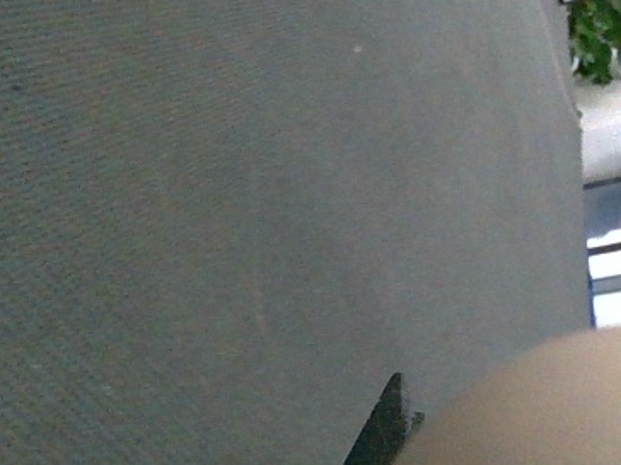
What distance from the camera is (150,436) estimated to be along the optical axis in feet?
0.554

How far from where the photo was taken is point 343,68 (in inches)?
12.67

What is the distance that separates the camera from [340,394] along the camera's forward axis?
0.830 ft

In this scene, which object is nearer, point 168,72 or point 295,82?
point 168,72

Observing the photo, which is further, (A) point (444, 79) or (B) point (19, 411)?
(A) point (444, 79)

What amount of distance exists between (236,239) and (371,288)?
0.320 ft

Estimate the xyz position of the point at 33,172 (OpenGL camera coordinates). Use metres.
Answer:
(-0.059, 0.013, -0.157)

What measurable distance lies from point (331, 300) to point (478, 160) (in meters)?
0.299

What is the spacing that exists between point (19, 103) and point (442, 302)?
0.267 metres

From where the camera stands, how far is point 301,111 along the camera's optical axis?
0.899 feet

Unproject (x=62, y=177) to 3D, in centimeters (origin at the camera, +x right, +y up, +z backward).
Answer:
(-5.5, 1.2, -16.4)

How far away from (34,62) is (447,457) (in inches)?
5.26

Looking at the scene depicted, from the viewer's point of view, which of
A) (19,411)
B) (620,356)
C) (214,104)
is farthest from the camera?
(214,104)

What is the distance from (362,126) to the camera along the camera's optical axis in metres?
0.329

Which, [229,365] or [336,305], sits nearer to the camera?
[229,365]

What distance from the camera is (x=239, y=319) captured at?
0.210 m

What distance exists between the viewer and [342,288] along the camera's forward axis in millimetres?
274

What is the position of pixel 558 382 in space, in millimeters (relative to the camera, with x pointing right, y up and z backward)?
(28, -17, -75)

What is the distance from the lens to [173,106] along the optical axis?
205mm

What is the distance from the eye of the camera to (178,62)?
0.212 m

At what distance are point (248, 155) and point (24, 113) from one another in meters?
0.086

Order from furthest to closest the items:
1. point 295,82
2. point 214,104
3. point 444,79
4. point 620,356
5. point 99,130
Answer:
point 444,79 → point 295,82 → point 214,104 → point 99,130 → point 620,356

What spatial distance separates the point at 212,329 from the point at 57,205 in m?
0.057
